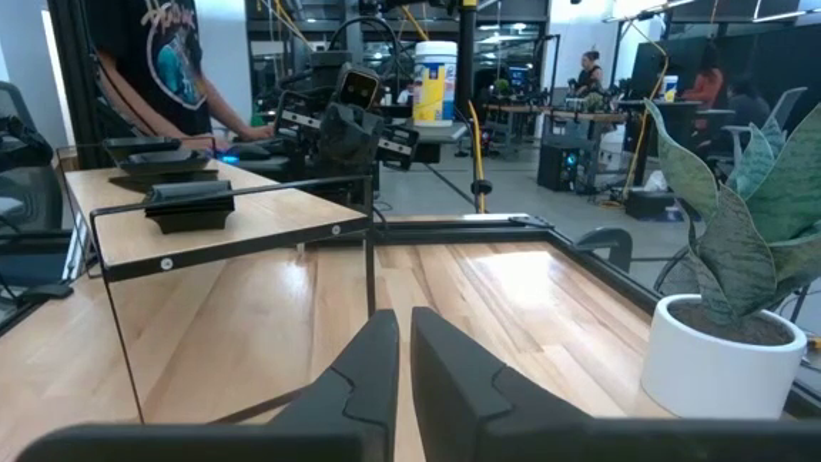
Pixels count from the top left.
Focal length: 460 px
EE-frame delta to the potted plant seen at (727, 350): Right by 25.4 cm, then down by 12.9 cm, then forward by 18.9 cm.
